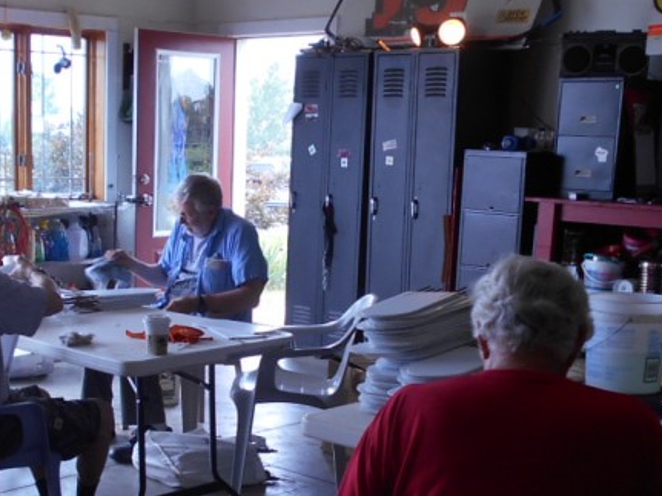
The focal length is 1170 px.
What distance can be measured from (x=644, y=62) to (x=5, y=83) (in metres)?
4.41

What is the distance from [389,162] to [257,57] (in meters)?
2.45

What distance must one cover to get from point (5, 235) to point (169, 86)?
1975 mm

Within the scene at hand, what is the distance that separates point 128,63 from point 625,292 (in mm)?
6384

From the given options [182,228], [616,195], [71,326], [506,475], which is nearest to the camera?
[506,475]

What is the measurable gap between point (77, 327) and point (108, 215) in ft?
15.4

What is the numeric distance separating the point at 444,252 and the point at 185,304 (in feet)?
10.2

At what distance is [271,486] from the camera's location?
491 centimetres

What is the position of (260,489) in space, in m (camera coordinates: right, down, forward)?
(-0.29, 1.01, 4.84)

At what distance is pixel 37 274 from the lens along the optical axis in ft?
14.8

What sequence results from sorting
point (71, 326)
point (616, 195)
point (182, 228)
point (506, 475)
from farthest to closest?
1. point (616, 195)
2. point (182, 228)
3. point (71, 326)
4. point (506, 475)

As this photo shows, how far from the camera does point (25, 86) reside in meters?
8.64

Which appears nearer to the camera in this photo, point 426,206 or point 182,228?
point 182,228

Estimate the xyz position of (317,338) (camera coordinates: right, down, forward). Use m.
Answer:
(-0.09, 0.59, 7.63)

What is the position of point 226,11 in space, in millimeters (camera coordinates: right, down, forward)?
(-850, -1881, 9572)

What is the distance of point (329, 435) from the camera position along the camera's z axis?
2949mm

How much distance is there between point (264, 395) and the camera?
4511 mm

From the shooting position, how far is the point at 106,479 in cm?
487

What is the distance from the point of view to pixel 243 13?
945 centimetres

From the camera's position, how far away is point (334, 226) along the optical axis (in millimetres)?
8383

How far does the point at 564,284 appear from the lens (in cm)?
214

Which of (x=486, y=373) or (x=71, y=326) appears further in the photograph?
(x=71, y=326)

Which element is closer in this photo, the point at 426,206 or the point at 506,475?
the point at 506,475
